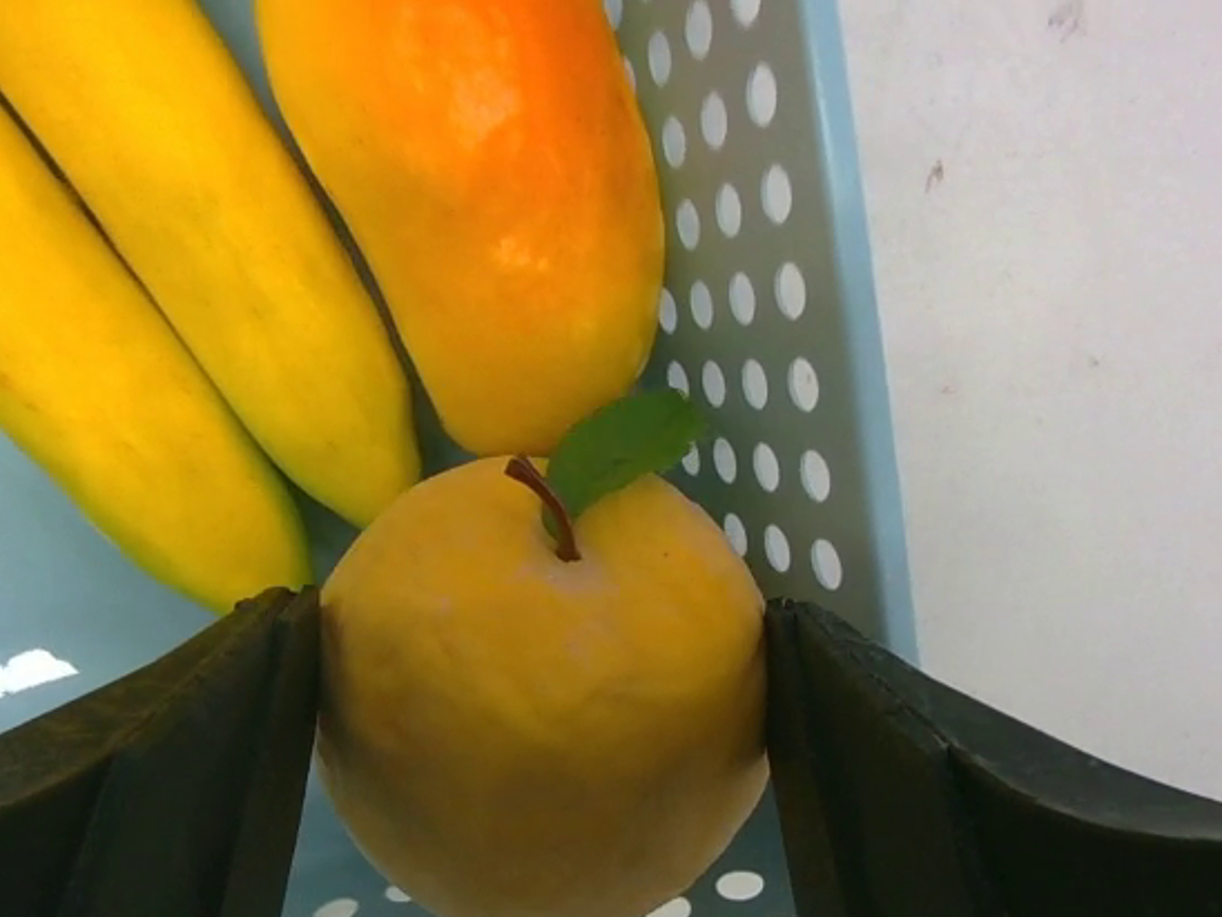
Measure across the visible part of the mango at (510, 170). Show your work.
Real size ≈ 5.3 cm
Edge pixels: (349, 225), (642, 125)
Apparent size = √((642 - 349)² + (225 - 125)²) = 310 px
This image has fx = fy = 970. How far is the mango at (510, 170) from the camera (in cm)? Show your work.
Distance from the camera = focal length · real size / apparent size = 970 · 5.3 / 310 = 16.6 cm
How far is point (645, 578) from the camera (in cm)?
13.4
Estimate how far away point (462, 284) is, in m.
0.16
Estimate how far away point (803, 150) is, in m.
0.14
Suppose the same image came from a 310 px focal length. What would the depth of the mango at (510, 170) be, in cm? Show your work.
Distance from the camera = focal length · real size / apparent size = 310 · 5.3 / 310 = 5.3 cm
